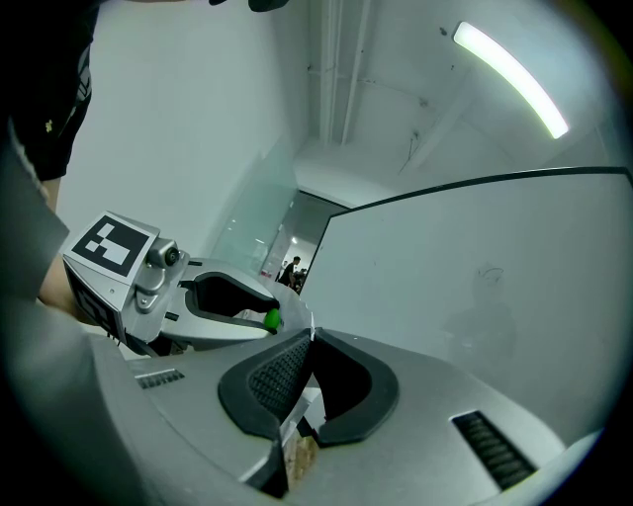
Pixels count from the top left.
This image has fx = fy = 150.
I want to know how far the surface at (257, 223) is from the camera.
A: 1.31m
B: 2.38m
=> A
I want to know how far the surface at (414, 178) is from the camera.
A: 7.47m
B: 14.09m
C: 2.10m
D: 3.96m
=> C
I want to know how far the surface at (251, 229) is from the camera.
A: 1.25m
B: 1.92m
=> A
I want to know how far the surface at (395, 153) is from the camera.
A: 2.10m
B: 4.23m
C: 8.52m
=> A
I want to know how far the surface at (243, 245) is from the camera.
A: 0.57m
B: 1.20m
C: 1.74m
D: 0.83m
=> B
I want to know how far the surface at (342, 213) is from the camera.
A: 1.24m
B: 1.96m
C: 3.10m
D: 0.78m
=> D
